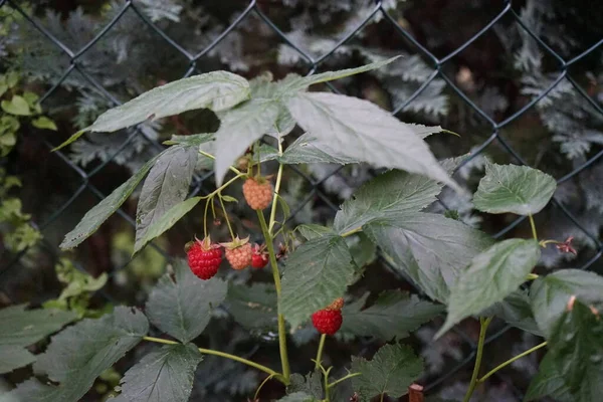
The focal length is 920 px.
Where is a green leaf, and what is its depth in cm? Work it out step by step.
Location: (366, 133)
Opposite edges: (291, 98), (458, 187)
Size in pixels = √((458 - 291)² + (187 - 98)²) = 189 px
Actual size ≈ 8.3 cm
Depth = focal length × actual size / size in pixels = 920 × 8.3 / 189 = 40.4 cm
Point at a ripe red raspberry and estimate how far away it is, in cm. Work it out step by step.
Location: (204, 257)
Opposite edges: (198, 239), (208, 278)
Size in pixels = √((208 - 198)² + (278 - 239)²) = 40 px
Actual size ≈ 2.2 cm
Depth = focal length × actual size / size in pixels = 920 × 2.2 / 40 = 50.6 cm
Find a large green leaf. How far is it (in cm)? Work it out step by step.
Location: (174, 102)
Opposite edges: (57, 148), (246, 81)
Size in pixels = √((246 - 57)² + (148 - 81)²) = 201 px
Actual size ≈ 9.5 cm
Depth = focal length × actual size / size in pixels = 920 × 9.5 / 201 = 43.5 cm
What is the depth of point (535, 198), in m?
0.47
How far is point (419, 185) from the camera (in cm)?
51.2
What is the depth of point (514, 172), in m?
0.50
